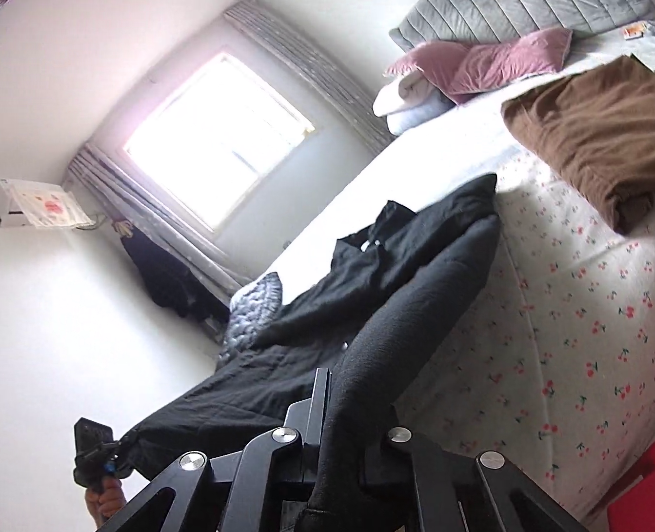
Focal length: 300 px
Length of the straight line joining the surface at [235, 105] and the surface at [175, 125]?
0.61 m
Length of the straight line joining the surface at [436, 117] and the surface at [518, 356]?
1.61 m
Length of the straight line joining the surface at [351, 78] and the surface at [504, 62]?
1.99 m
